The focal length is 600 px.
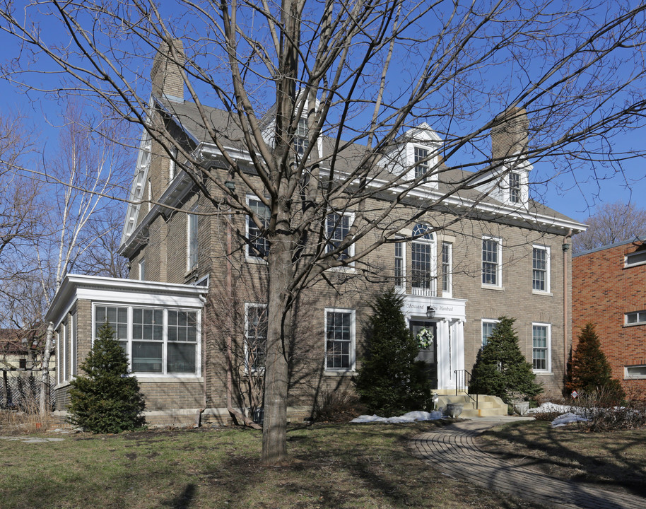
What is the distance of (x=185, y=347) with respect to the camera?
1623cm

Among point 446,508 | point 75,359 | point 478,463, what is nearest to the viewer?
point 446,508

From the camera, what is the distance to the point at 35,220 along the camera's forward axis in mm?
21266

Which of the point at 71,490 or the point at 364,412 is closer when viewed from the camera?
the point at 71,490

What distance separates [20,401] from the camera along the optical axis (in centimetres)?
1931

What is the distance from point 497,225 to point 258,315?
10.3m

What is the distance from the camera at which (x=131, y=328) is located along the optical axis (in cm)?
1558

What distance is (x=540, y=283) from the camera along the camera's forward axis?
22969 millimetres

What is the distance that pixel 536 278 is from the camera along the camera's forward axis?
2286 centimetres

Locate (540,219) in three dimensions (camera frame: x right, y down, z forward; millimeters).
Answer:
(8034, -1293, 22250)

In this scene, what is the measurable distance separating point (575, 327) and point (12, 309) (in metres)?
24.9

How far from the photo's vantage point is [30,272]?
902 inches

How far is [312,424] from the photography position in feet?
47.3

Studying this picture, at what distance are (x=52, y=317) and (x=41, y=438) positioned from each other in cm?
912

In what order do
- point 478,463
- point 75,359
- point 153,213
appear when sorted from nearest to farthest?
point 478,463, point 75,359, point 153,213

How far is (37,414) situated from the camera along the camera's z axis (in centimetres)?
1641

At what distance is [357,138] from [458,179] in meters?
16.1

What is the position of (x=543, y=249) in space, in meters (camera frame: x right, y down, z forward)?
(8.60, -0.21, 23.44)

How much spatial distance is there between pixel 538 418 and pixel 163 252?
13.1 meters

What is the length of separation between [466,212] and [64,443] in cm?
841

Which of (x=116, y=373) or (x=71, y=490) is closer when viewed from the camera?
(x=71, y=490)

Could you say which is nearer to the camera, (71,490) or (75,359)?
(71,490)

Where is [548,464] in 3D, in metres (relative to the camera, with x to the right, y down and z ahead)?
(3.47, 3.24, 9.29)
